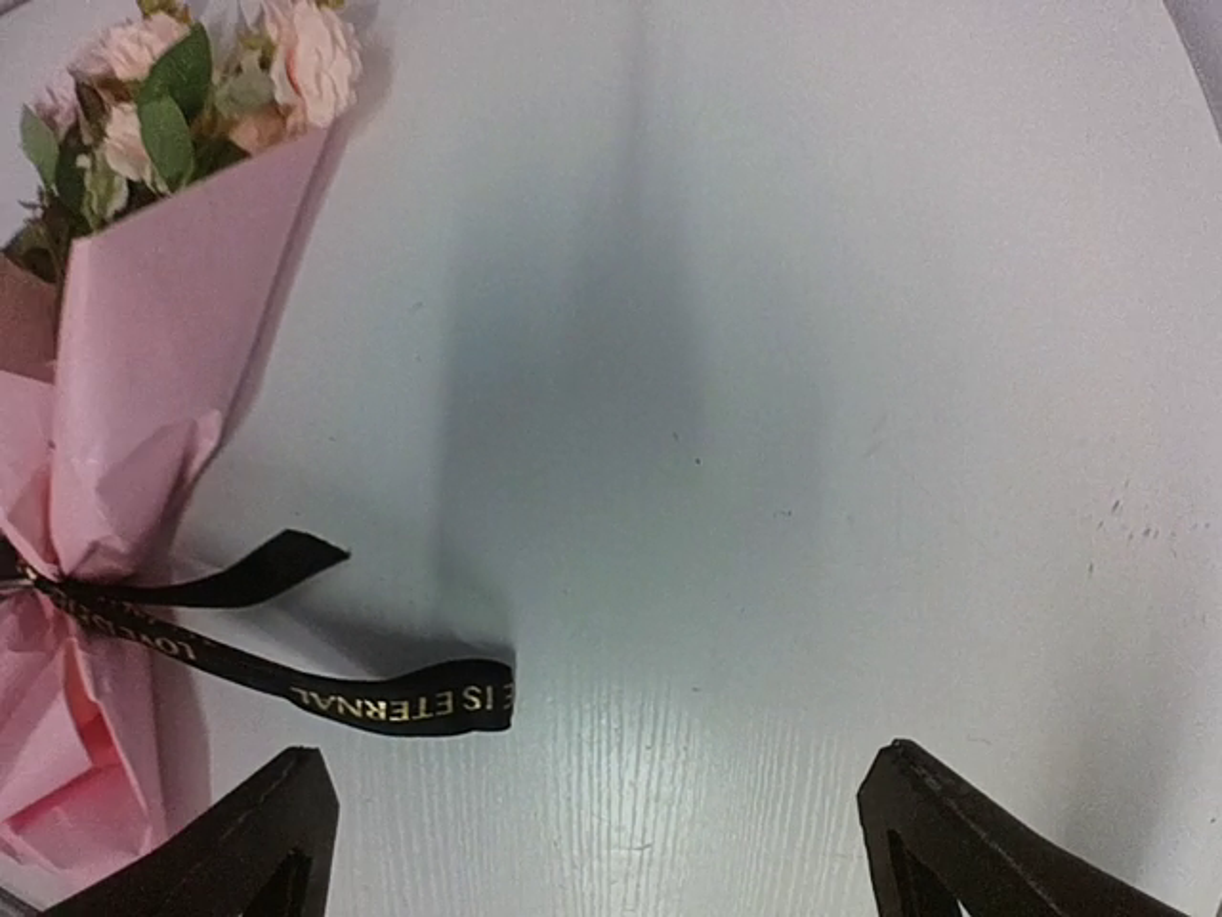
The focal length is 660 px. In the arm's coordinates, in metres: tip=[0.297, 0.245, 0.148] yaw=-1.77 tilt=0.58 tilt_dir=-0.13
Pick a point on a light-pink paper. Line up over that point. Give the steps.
Light-pink paper: pixel (107, 440)
Spot straight below the gripper: (623, 640)
Error right in the image ≈ -0.183 m
Error up in the image ≈ 0.071 m
Image right, in the arm's axes = (cos(yaw), sin(yaw)) = (cos(-1.77), sin(-1.77)) = (-0.198, -0.980)
Image up, in the arm's axes = (-sin(yaw), cos(yaw)) = (0.980, -0.198)
Move = error right * image right + error up * image up = -0.183 * (-0.198, -0.980) + 0.071 * (0.980, -0.198) = (0.106, 0.165) m
New position = tip + move = (0.297, 0.245) + (0.106, 0.165) = (0.403, 0.410) m
Length of the move = sqrt(0.106^2 + 0.165^2) = 0.196 m
Already lined up (within 0.02 m)? 0.196 >= 0.02, so no
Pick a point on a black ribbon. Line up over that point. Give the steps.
Black ribbon: pixel (464, 696)
Spot straight below the gripper: (623, 640)
Error right in the image ≈ -0.060 m
Error up in the image ≈ -0.021 m
Image right, in the arm's axes = (cos(yaw), sin(yaw)) = (cos(-1.77), sin(-1.77)) = (-0.198, -0.980)
Image up, in the arm's axes = (-sin(yaw), cos(yaw)) = (0.980, -0.198)
Move = error right * image right + error up * image up = -0.060 * (-0.198, -0.980) + (-0.021) * (0.980, -0.198) = (-0.009, 0.063) m
New position = tip + move = (0.297, 0.245) + (-0.009, 0.063) = (0.288, 0.308) m
Length of the move = sqrt((-0.009)^2 + 0.063^2) = 0.064 m
Already lined up (within 0.02 m)? 0.064 >= 0.02, so no
